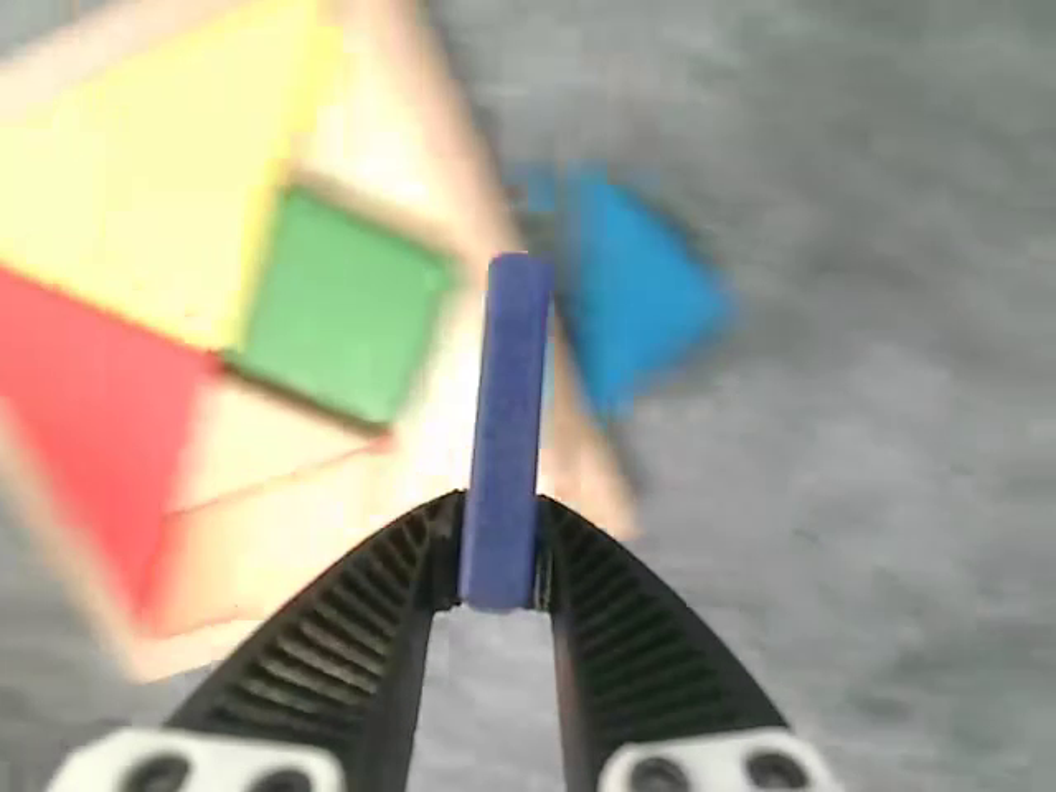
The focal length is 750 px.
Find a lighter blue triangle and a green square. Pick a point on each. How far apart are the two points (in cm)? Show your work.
Lighter blue triangle: pixel (634, 297), depth: about 14.2 cm
Green square: pixel (337, 304), depth: about 14.3 cm
Offset across the image: about 5.7 cm
Depth offset = 14.3 - 14.2 = 0.1 cm
Distance = sqrt(offset across the image^2 + depth offset^2) = sqrt(5.7^2 + 0.1^2) = 5.7 cm
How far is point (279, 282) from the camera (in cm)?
14.4
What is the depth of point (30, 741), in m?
0.199
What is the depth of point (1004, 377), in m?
0.142
